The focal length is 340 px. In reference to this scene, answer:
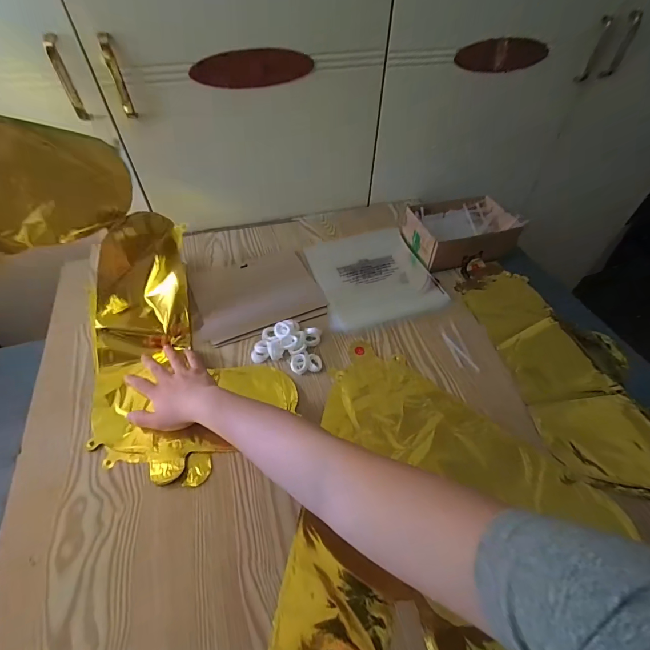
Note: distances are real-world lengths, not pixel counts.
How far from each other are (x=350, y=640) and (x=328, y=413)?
0.746ft

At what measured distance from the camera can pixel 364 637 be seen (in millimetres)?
324

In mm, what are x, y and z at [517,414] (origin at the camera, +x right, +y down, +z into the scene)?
(259, 121, 461)

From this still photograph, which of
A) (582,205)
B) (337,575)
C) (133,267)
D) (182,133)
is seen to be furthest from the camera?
(582,205)

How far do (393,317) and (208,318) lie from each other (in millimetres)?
364

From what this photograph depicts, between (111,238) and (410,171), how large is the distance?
99.5 centimetres

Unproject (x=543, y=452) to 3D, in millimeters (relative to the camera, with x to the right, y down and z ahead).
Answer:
(280, 163, 438)

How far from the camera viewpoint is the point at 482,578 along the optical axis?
0.628 ft

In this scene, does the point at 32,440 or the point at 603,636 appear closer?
the point at 603,636

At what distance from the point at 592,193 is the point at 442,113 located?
22.29 inches

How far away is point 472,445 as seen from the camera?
44.5 cm

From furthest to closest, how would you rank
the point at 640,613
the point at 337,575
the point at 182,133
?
the point at 182,133
the point at 337,575
the point at 640,613

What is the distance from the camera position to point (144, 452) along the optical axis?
1.383ft

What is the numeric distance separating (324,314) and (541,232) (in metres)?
0.65

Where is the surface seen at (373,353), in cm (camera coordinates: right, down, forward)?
(7.6, 4.4, 53.2)

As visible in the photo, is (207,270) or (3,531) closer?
(3,531)

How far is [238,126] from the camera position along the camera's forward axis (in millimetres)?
686

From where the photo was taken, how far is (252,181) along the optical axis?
2.398 ft

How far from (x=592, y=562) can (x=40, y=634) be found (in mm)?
456

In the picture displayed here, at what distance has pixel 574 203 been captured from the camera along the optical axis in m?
0.75

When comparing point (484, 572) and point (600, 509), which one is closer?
point (484, 572)

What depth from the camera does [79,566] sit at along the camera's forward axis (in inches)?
13.82

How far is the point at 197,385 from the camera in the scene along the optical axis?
437mm
